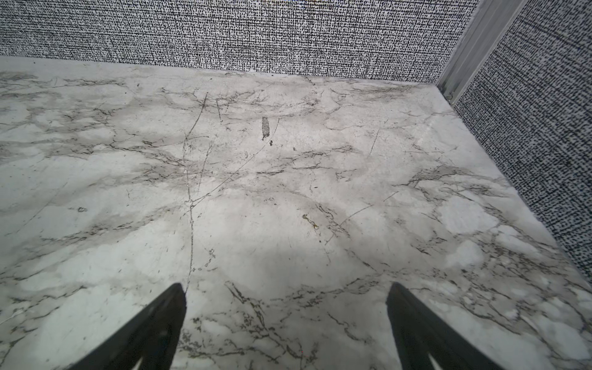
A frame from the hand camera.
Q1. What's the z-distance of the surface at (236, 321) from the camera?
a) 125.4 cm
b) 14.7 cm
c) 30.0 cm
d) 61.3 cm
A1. b

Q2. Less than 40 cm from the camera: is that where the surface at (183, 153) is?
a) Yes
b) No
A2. a

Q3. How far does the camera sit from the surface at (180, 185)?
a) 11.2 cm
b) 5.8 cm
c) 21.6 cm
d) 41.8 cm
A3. c

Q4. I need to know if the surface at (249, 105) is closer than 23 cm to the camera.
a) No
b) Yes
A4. a

